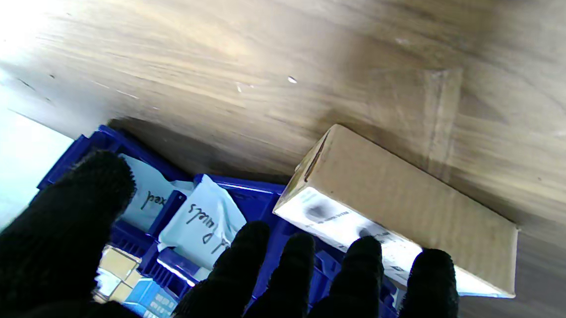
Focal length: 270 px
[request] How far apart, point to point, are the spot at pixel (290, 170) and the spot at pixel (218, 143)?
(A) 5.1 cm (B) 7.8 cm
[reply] B
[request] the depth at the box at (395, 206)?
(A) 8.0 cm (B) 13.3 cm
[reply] B
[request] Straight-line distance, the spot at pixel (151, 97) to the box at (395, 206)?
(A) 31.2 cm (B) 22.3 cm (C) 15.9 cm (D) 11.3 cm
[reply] B
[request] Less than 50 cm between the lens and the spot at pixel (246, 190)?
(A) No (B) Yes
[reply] B
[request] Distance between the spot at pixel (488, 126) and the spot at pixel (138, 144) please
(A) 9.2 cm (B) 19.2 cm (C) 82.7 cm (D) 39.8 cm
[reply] D
